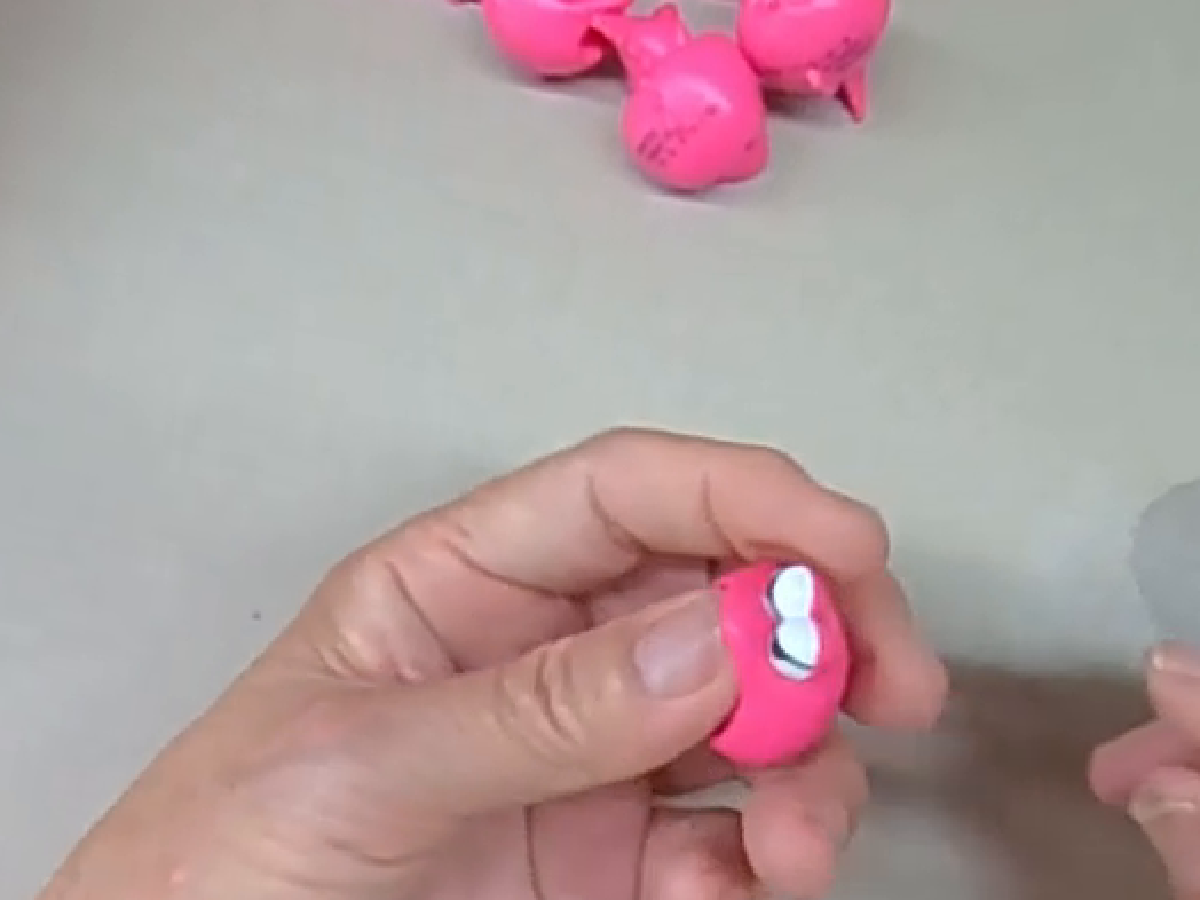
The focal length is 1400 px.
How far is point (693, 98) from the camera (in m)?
0.240
